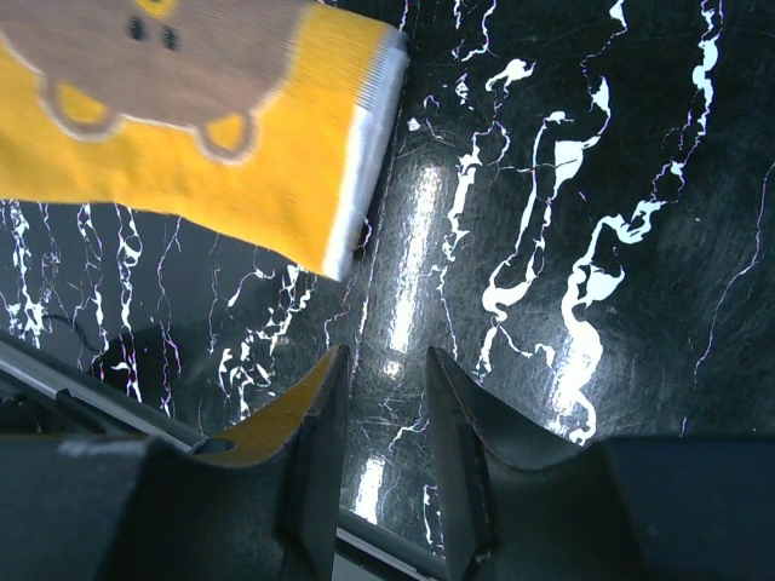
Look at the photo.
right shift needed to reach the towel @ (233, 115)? nope
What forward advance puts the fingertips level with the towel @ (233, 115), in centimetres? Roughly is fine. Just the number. 16
